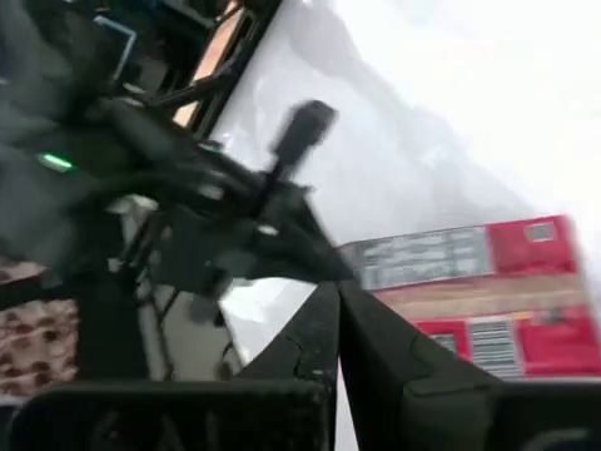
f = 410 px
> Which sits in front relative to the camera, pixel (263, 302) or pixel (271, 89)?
pixel (263, 302)
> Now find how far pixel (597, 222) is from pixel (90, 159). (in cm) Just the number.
31.6
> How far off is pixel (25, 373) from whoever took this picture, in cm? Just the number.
207.9
